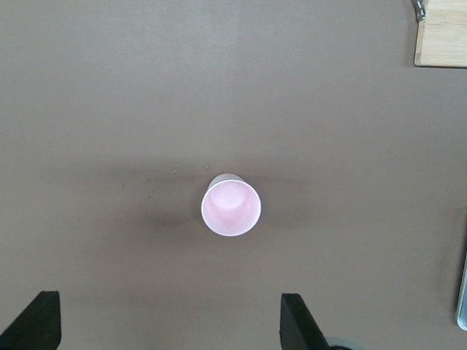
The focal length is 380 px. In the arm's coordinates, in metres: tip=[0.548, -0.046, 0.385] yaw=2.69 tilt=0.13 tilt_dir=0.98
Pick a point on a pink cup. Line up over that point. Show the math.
Pink cup: at (230, 203)
Where the gripper would land: (193, 144)
Gap right in the picture: about 0.053 m
Gap up in the picture: about -0.089 m
Picture right, in the arm's axes = (cos(yaw), sin(yaw)) = (cos(2.69), sin(2.69)) = (-0.900, 0.436)
Picture up, in the arm's axes = (-sin(yaw), cos(yaw)) = (-0.436, -0.900)
Move = gap right * picture right + gap up * picture up = 0.053 * (-0.900, 0.436) + (-0.089) * (-0.436, -0.900) = (-0.009, 0.103) m
New position = tip + move = (0.548, -0.046) + (-0.009, 0.103) = (0.539, 0.057) m
Length of the move = sqrt((-0.009)^2 + 0.103^2) = 0.103 m
Lined up before the move (within 0.02 m)? 0.103 >= 0.02, so no
